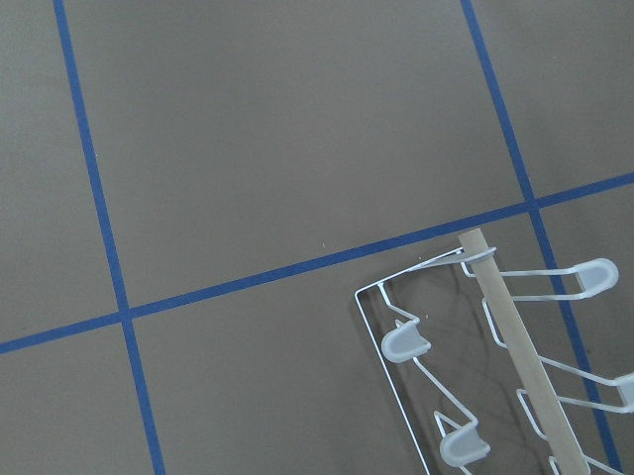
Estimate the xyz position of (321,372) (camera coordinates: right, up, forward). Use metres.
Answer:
(0.004, -0.125, 0.431)

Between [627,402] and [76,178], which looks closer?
[627,402]

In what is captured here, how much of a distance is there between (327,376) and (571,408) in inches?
8.92

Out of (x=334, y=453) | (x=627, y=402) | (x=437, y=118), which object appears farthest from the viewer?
(x=437, y=118)

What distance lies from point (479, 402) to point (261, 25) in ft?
1.397

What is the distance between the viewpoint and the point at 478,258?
0.264m

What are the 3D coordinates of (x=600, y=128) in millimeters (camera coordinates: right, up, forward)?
(277, 109, 448)

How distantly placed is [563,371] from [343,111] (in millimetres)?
323

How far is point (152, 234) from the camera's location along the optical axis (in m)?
0.449

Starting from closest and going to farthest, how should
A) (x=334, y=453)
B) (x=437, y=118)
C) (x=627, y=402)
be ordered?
(x=627, y=402)
(x=334, y=453)
(x=437, y=118)

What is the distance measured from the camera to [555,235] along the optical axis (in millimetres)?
439

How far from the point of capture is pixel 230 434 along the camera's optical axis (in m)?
0.428

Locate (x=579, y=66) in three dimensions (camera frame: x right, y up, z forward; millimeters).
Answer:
(260, 171, 454)

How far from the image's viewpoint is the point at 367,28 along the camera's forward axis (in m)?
0.464

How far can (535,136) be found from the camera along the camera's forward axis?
449 mm

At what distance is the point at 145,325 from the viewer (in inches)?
17.36

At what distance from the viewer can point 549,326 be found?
1.413ft

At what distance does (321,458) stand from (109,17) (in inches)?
19.15

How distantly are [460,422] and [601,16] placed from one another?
1.391 ft

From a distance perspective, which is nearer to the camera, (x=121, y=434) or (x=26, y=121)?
(x=121, y=434)

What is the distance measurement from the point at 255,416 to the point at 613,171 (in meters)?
0.415

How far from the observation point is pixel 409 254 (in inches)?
17.35
